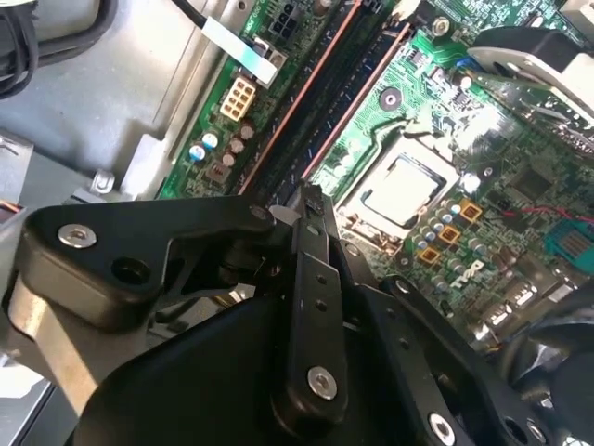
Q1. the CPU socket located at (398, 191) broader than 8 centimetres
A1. no

